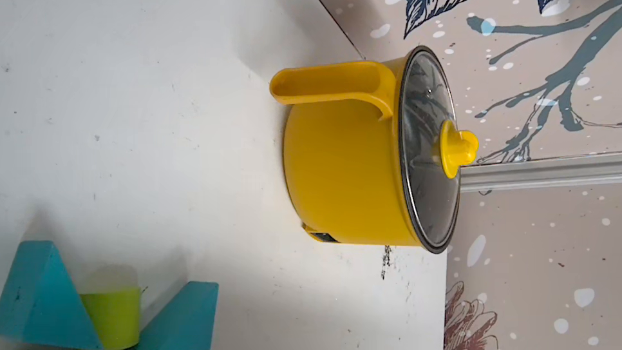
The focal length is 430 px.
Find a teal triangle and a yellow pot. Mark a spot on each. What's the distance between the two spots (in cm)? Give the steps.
Teal triangle: at (40, 312), depth ~ 19.1 cm
Yellow pot: at (375, 148), depth ~ 33.7 cm
Difference across the image ~ 17.9 cm
Depth difference = 33.7 - 19.1 = 14.6 cm
Distance = sqrt(difference across the image**2 + depth difference**2) = sqrt(17.9**2 + 14.6**2) = 23.1 cm
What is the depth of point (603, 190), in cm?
81.0
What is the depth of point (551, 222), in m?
0.835
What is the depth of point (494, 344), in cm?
81.5
